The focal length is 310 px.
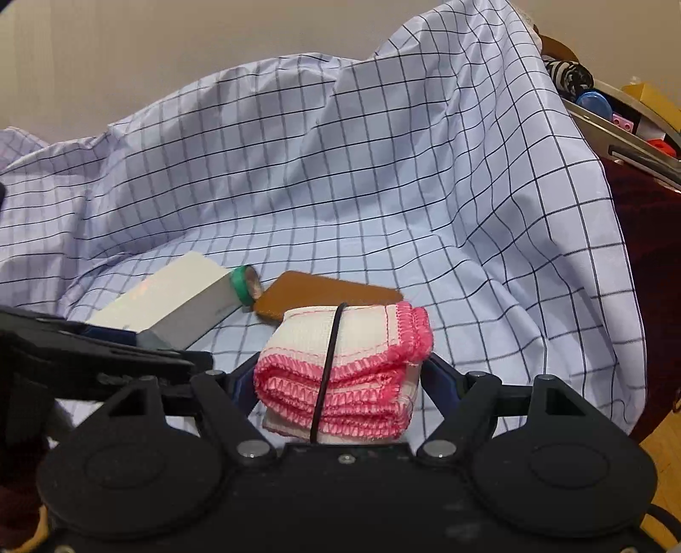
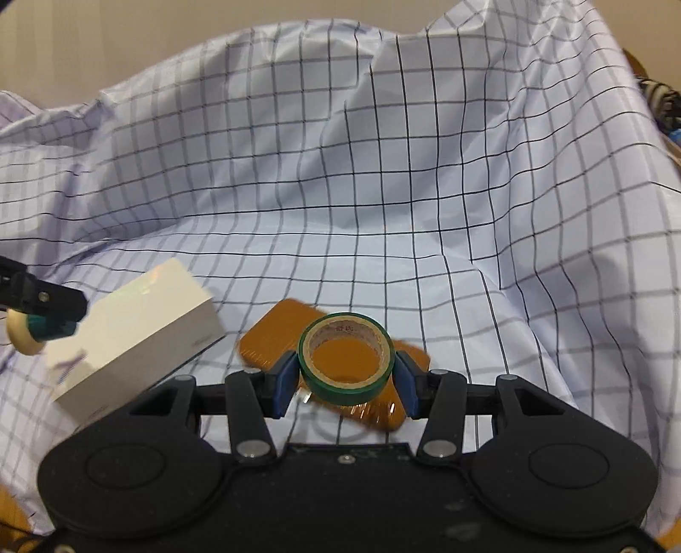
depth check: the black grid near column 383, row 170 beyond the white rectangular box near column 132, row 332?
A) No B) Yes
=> B
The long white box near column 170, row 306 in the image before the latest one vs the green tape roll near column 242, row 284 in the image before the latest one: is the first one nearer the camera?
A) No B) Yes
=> B
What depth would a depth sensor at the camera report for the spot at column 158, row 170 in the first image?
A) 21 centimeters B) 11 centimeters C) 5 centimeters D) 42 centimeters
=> D
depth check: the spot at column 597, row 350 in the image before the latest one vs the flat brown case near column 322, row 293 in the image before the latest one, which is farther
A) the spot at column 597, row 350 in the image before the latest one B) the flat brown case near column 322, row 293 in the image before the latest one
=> B
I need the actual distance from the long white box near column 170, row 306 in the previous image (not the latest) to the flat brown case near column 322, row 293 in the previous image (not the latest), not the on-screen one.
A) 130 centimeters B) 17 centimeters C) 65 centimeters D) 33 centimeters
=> B
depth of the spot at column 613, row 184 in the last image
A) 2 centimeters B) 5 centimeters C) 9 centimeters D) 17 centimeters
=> D
